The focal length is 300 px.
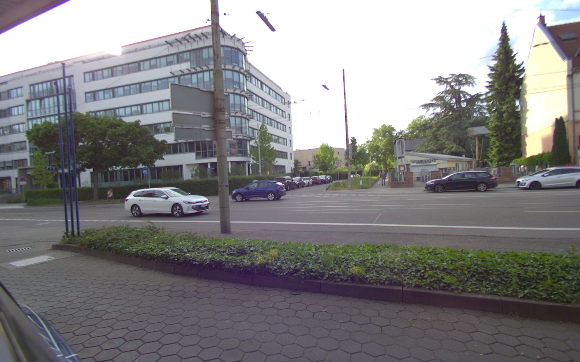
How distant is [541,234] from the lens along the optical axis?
764 cm

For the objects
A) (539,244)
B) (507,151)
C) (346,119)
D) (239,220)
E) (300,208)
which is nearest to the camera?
(539,244)

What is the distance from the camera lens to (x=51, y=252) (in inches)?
299

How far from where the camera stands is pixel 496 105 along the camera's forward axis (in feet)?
127

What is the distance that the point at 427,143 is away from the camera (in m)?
74.4

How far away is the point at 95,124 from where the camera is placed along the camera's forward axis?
29434 millimetres

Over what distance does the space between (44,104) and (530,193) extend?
65.1 meters

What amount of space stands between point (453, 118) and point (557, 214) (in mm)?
76659

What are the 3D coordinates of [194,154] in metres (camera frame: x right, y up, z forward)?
(-12.71, 3.47, 42.05)

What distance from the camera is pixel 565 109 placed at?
26986 mm

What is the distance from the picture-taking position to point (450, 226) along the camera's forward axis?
363 inches

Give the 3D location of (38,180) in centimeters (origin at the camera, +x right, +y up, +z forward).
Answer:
(-3479, -7, 4251)

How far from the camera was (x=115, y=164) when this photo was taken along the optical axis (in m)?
31.1

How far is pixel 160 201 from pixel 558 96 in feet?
116

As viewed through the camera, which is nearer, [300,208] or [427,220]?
[427,220]

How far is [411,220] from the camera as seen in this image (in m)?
10.4

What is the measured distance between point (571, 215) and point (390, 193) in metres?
15.0

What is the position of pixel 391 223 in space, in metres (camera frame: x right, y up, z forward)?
(3.61, -1.45, 10.25)

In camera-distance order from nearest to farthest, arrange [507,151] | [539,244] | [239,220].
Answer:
[539,244] < [239,220] < [507,151]

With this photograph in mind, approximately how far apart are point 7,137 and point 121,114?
26.5 meters

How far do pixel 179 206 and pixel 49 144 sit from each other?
2620 cm

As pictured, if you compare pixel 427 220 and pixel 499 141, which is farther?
pixel 499 141

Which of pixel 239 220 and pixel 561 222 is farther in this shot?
pixel 239 220
